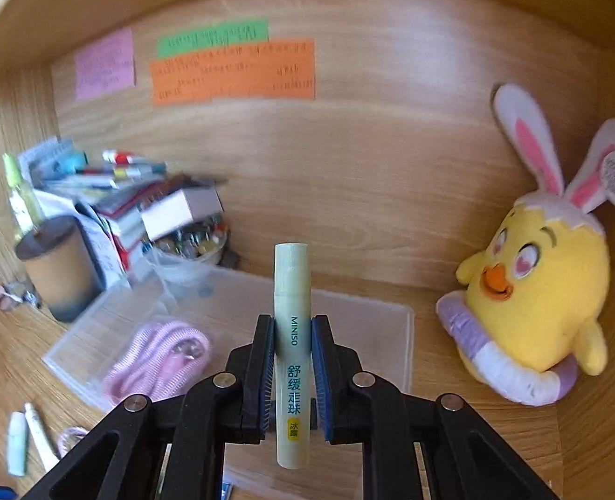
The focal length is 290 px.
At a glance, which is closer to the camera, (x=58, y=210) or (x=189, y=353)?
(x=189, y=353)

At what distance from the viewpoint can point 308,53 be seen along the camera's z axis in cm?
23.6

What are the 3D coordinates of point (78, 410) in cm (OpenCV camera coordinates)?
(-21.7, 15.5, 17.8)

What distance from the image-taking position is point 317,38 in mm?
224

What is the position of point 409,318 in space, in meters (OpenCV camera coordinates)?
(0.079, 0.052, 0.209)

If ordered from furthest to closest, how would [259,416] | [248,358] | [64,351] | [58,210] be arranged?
[58,210] > [64,351] > [248,358] > [259,416]

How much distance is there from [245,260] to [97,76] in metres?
0.367

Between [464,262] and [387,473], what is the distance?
311 mm

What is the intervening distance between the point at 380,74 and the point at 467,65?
0.295 feet

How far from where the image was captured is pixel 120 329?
25.0cm

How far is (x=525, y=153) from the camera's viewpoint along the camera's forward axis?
0.204 metres

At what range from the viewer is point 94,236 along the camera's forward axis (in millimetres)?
286

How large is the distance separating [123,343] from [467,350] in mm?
325

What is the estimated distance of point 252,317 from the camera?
0.277m

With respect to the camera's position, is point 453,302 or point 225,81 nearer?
point 453,302

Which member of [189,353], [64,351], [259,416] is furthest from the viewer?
[189,353]

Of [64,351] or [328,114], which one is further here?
[328,114]

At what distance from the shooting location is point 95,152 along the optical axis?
1.173 feet

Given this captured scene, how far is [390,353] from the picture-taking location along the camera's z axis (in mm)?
243

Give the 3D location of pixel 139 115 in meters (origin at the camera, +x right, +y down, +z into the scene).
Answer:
(-0.225, -0.185, 0.311)

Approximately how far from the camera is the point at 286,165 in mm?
310

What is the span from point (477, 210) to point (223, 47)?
1.073 ft

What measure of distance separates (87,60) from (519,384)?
0.630 metres
